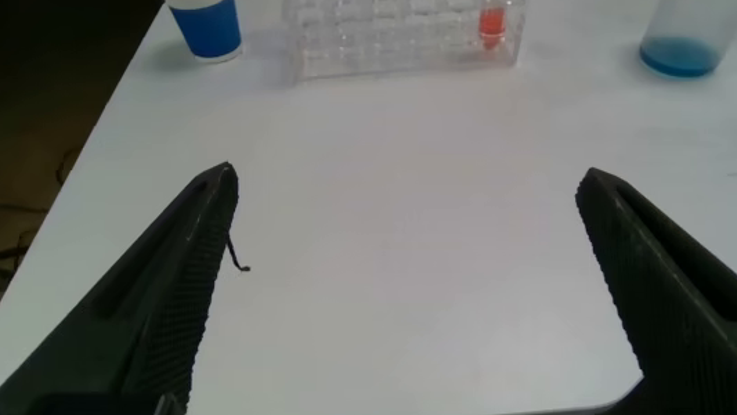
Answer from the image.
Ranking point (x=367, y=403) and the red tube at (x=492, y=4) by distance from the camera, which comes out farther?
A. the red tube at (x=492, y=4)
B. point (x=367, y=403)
A. the red tube at (x=492, y=4)
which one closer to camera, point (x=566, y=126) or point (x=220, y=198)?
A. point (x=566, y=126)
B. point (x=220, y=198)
B. point (x=220, y=198)
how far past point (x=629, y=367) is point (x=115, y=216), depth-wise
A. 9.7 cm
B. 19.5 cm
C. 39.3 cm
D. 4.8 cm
A. 9.7 cm
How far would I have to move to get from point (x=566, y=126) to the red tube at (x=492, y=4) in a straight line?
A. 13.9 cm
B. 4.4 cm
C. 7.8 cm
A. 13.9 cm
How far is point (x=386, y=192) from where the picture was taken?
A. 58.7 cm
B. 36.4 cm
B. 36.4 cm
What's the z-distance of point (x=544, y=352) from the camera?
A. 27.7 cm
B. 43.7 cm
A. 27.7 cm
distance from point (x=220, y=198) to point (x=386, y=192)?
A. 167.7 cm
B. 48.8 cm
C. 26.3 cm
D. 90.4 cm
C. 26.3 cm
